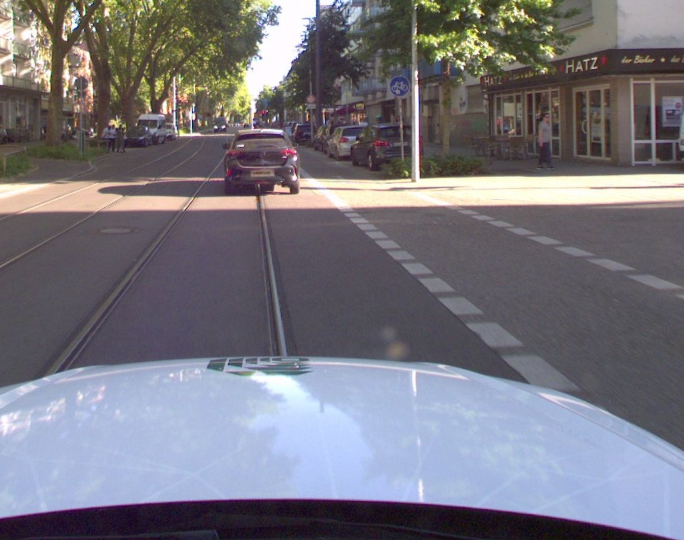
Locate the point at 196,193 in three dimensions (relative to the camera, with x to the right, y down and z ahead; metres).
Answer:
(-3.32, -1.65, 13.74)

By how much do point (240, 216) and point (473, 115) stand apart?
22.5m

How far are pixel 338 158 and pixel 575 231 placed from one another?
18783mm

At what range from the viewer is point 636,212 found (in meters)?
10.7

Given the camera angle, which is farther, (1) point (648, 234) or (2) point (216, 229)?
(2) point (216, 229)

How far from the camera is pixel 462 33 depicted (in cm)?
1561

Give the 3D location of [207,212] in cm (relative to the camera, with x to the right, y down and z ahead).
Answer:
(-239, -98, 1088)

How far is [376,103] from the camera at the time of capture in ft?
175

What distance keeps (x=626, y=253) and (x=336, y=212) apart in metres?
4.68

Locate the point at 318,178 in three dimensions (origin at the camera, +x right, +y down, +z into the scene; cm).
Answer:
(-73, -258, 1791)

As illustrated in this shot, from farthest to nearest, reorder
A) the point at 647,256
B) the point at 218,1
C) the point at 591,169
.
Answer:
the point at 218,1, the point at 591,169, the point at 647,256

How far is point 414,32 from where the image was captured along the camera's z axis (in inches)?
648

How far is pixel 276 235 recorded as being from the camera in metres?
8.74

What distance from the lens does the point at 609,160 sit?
65.1 ft

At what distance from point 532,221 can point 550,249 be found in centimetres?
227

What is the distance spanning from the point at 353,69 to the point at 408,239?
111 ft

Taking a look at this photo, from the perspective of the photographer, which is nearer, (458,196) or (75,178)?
(458,196)

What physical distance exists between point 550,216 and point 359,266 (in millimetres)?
4511

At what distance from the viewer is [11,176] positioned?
19443mm

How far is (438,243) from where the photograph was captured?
8.12 m

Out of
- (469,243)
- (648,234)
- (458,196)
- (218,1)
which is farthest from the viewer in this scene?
(218,1)

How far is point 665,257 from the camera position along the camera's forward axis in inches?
287

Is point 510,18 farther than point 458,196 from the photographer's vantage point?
Yes
